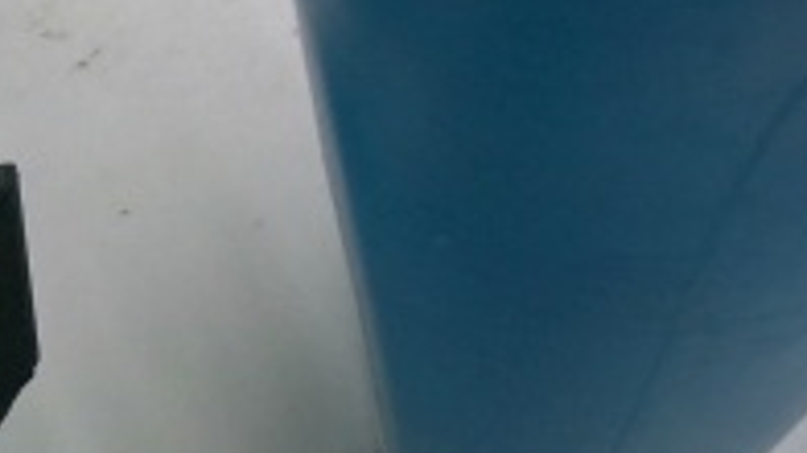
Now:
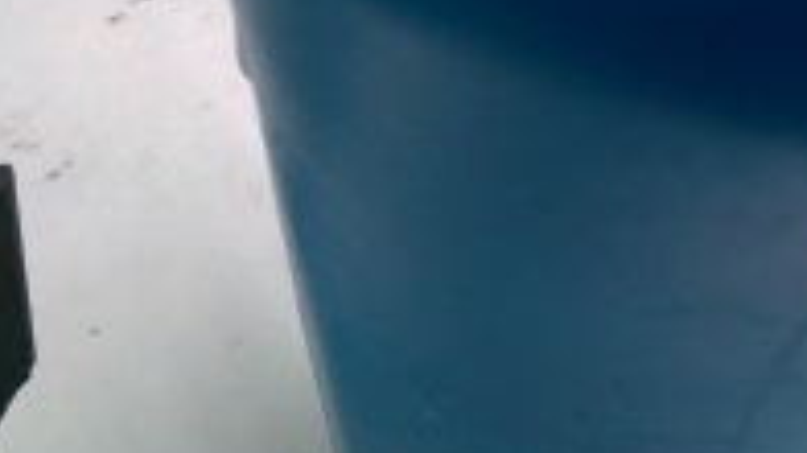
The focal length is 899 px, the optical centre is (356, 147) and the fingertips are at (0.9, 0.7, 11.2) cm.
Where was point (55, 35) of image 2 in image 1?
out of view
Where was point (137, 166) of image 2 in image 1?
[165, 56]
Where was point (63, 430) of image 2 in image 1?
[96, 310]
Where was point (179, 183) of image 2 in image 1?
[205, 73]
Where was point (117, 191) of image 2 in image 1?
[145, 80]
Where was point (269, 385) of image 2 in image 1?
[291, 262]
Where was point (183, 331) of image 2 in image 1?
[209, 212]
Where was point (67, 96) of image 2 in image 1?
out of view
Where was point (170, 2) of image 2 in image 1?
out of view
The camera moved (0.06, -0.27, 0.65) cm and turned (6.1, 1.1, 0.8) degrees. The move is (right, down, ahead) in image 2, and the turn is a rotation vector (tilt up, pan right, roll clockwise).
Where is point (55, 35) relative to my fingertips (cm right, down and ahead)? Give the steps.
Match in image 1: out of view, so can't triangulate
Estimated depth ≈ 24.2 cm
Right of the camera = (x − centre x) × depth ÷ focal length = (55 − 356) × 24.2 ÷ 899 = -8.1 cm
Down from the camera = (y − centre y) × depth ÷ focal length = (35 − 147) × 24.2 ÷ 899 = -3.0 cm
From the fingertips = (right, down, depth) − fingertips = (-8.1, -3.0, 24.2) − (0.9, 0.7, 11.2) = (-9.0, -3.7, 13.0) cm
Between the fingers? no
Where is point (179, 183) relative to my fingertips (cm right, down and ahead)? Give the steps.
Match in image 1: (205, 73)
Lens distortion: small
Corrected for the turn = (205, 73) rotated by (-6.1, -1.1, -0.8) degrees = (187, 171)
Disparity in y = 171 − 183 = -12 px
Pixels from centre = 171 − 147 = 24 px
Depth = (focal length × move down − pixels from centre × move ahead) ÷ disparity = (899 × (-0.27) − 24 × 0.65) ÷ (-12) = (-242.73 − 15.6) ÷ (-12) = -258.33 ÷ (-12) = 21.5 cm
Right of the camera = (x − centre x) × depth ÷ focal length = (179 − 356) × 21.5 ÷ 899 = -4.2 cm
Down from the camera = (y − centre y) × depth ÷ focal length = (183 − 147) × 21.5 ÷ 899 = 0.9 cm
From the fingertips = (right, down, depth) − fingertips = (-4.2, 0.9, 21.5) − (0.9, 0.7, 11.2) = (-5.1, 0.2, 10.3) cm
Between the fingers? no
